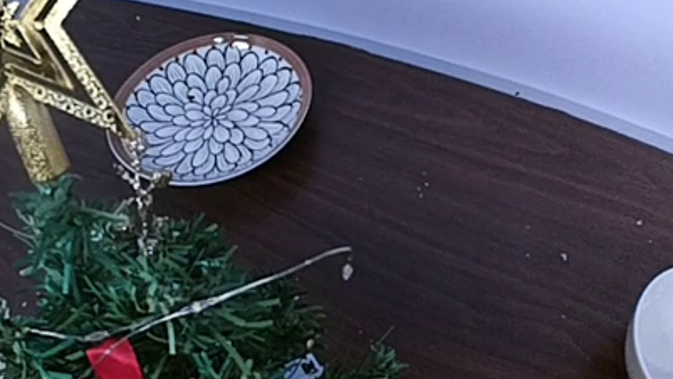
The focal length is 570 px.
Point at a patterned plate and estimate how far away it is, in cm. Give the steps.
Location: (217, 103)
Edges: (146, 135), (306, 69)
Span in the image = sqrt((306 - 146)**2 + (135 - 69)**2) = 173 px
True span ~ 17.4 cm
Depth = focal length * true span / span in the image = 570 * 17.4 / 173 = 57.3 cm
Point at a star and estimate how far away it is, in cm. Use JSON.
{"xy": [37, 71], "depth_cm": 13.8}
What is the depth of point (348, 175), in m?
0.511
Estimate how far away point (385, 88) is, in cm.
56.5
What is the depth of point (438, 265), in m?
0.442
